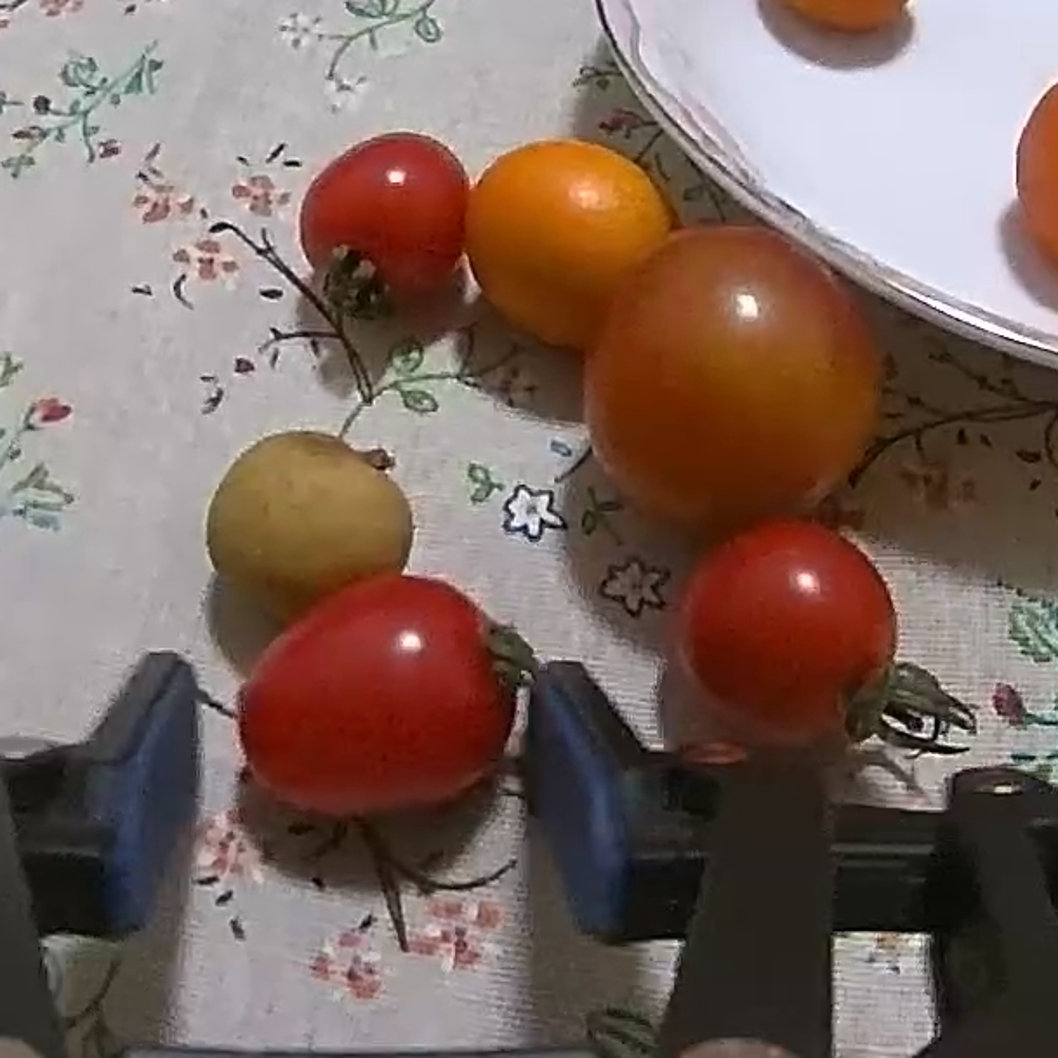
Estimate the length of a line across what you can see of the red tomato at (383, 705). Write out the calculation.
Actual size ≈ 2.8 cm
Edge pixels: (366, 581), (399, 810)
Size in pixels = √((399 − 366)² + (810 − 581)²) = 231 px
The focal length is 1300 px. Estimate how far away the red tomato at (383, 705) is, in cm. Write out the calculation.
Depth = focal length × actual size ÷ size in pixels = 1300 × 2.8 ÷ 231 = 15.8 cm
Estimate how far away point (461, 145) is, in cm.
24.1
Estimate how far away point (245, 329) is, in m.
0.221
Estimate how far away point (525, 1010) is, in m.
0.146
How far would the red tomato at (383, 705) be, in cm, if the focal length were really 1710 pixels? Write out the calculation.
Depth = focal length × actual size ÷ size in pixels = 1710 × 2.8 ÷ 231 = 20.7 cm
